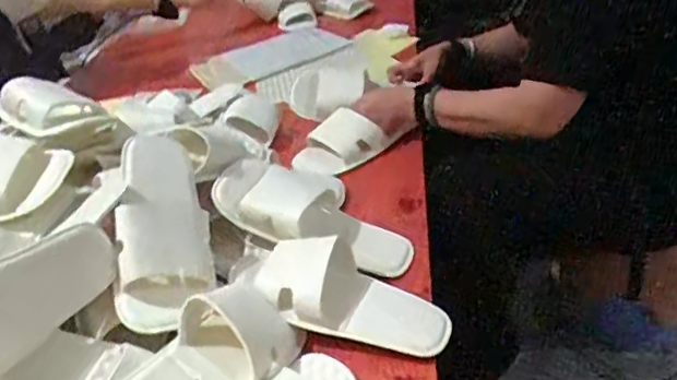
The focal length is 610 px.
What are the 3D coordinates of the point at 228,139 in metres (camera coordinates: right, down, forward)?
(-0.144, -0.066, 0.796)

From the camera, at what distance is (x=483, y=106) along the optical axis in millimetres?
861

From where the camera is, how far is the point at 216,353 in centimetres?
62.5

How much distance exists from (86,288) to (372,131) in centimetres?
45.7

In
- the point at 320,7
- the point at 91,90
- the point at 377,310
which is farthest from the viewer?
the point at 91,90

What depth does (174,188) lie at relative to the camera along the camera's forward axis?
728 mm

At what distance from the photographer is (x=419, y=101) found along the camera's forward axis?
2.907 feet

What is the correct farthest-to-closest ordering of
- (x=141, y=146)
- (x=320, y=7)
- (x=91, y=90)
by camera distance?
(x=91, y=90), (x=320, y=7), (x=141, y=146)

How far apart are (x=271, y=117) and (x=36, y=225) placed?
0.43 metres

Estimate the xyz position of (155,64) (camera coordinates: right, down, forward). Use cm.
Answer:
(-43.6, -29.8, 144.9)

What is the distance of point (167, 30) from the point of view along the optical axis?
4.556 feet

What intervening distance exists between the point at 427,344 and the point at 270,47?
2.927ft

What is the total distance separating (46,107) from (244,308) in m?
0.36

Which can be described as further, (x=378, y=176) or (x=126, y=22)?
(x=126, y=22)

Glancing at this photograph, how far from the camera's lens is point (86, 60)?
1453mm

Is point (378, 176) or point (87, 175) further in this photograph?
point (378, 176)

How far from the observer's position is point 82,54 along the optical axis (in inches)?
56.85

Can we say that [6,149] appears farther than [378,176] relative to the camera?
No

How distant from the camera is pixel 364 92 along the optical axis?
98.0 centimetres

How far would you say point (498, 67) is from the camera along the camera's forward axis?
1.04 meters

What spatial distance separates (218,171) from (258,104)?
254mm

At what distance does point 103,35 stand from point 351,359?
43.17 inches

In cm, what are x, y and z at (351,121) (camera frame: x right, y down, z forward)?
(1.9, -10.3, 92.2)
